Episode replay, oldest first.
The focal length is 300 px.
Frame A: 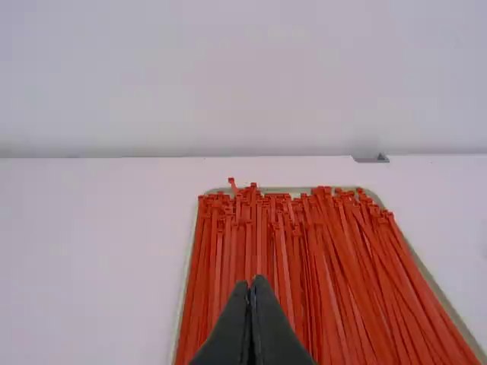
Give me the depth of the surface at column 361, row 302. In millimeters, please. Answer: 287 mm
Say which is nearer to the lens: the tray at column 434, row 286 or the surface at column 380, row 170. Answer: the tray at column 434, row 286
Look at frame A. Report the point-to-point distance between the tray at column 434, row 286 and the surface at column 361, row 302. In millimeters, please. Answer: 90 mm
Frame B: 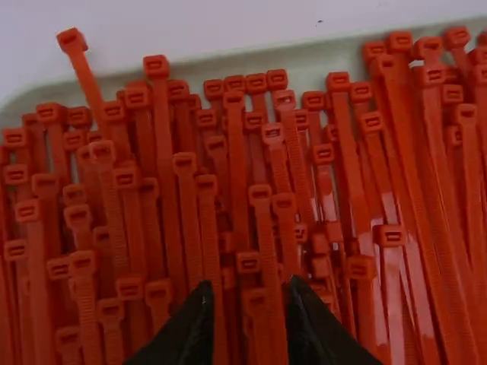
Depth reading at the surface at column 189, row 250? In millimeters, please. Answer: 111 mm
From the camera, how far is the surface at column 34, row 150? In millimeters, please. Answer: 125 mm
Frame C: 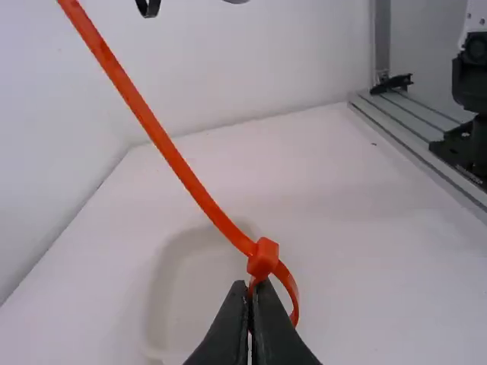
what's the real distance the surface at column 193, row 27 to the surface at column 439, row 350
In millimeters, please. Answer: 825 mm
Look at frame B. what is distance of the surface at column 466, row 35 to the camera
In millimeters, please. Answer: 129 mm
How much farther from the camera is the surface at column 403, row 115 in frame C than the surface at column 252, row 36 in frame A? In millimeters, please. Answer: 139 mm
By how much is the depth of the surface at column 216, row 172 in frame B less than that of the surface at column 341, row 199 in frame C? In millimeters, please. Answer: 348 mm
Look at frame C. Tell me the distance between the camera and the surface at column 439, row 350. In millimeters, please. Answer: 254 mm
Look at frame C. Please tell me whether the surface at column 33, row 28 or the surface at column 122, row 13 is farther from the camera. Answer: the surface at column 122, row 13
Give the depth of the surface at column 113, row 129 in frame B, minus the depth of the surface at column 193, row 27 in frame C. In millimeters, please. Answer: -659 mm
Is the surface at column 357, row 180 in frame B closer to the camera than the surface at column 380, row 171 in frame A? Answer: yep
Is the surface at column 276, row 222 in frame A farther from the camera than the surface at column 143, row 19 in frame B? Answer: yep
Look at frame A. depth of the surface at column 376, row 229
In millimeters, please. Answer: 377 mm
